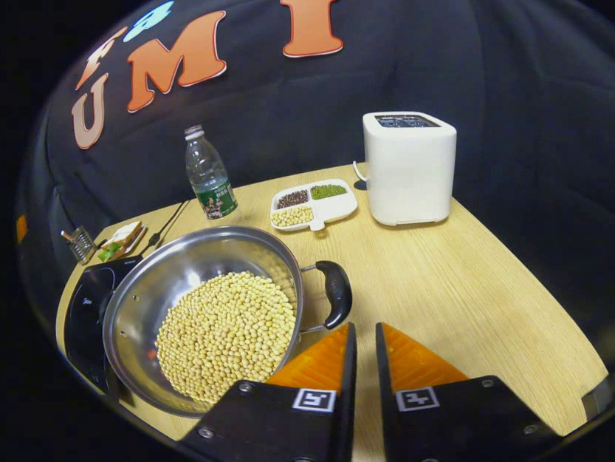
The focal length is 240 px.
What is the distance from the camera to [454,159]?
0.256 meters

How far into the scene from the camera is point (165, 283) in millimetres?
281

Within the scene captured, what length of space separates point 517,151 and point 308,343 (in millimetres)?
738

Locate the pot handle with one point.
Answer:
(336, 293)

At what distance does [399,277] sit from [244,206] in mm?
369

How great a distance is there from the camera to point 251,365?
18.5cm

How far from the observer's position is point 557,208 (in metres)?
0.354

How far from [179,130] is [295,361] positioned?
0.697 metres

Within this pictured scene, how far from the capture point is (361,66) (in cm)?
48.6

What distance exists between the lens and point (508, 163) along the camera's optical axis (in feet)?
1.594

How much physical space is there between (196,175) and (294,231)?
18.7 centimetres

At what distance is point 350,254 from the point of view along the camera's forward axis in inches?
12.39

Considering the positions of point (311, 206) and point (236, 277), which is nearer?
point (236, 277)

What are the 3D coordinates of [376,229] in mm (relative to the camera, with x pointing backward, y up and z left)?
(-347, 2, -105)

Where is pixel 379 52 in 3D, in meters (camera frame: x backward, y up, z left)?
(-0.451, 0.561, -0.157)

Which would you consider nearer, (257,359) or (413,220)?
(257,359)

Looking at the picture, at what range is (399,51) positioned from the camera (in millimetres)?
441

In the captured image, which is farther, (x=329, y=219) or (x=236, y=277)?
(x=329, y=219)
